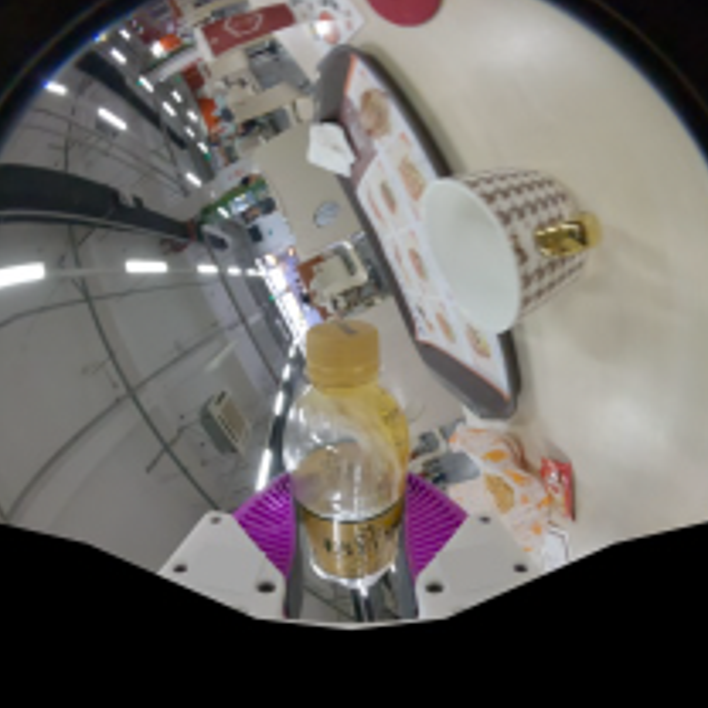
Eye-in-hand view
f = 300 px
Please estimate how far the spot at pixel x=352, y=219 lies from the white paper cup at pixel x=505, y=239. (Unit: feet) Roughly is fine.
=> 2 ft
Kindly provide the distance between the spot at pixel x=168, y=457 and the small wrapped packet at pixel x=515, y=468. (Unit: feet) Roughly is fine.
=> 14 ft
Q: distance between the spot at pixel x=270, y=311 and the spot at pixel x=175, y=532? (Unit: feet) Roughly is fine.
=> 20 ft
Based on this photo, what's the distance between the spot at pixel x=587, y=406 and the spot at pixel x=195, y=202? (Unit: feet) Roughly is fine.
=> 24 ft
What's the range from the camera to the spot at pixel x=352, y=219? (Unit: feet) Roughly is fine.
=> 2 ft
Checking: how far is the spot at pixel x=175, y=532 from my camera right now? (Unit: feet) Roughly is fine.
=> 9 ft
